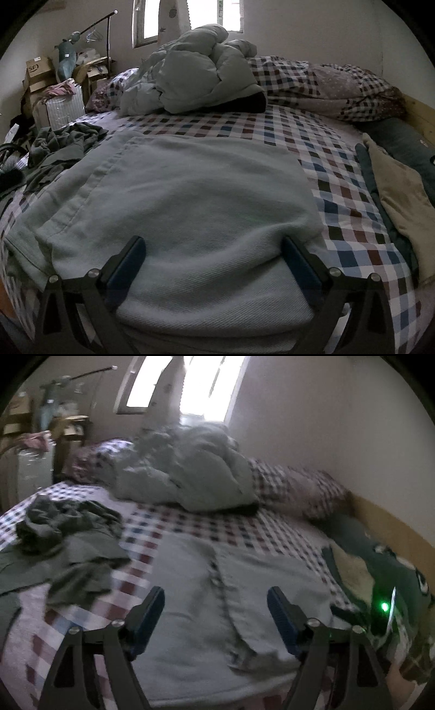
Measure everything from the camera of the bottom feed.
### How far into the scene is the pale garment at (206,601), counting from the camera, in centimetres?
approximately 22.5 centimetres

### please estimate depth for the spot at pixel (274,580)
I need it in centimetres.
approximately 27.4 centimetres

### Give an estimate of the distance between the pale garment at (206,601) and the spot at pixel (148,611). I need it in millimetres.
approximately 150 millimetres

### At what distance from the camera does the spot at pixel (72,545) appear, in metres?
approximately 0.219 metres

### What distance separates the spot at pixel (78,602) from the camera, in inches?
approximately 6.4 inches

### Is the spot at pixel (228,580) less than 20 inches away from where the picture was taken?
yes

